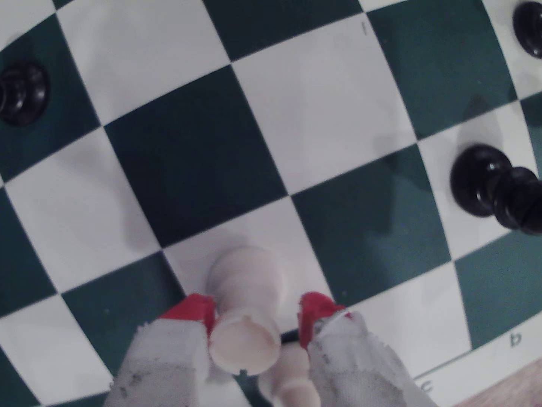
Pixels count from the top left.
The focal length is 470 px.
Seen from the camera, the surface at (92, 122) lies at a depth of 0.11 m.
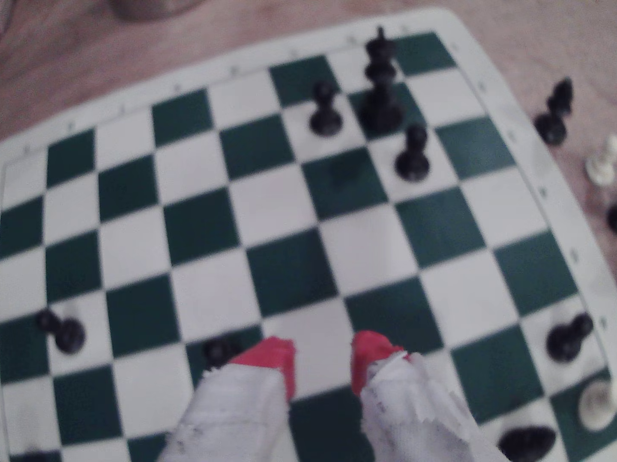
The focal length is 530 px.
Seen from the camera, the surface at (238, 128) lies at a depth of 0.27 m.
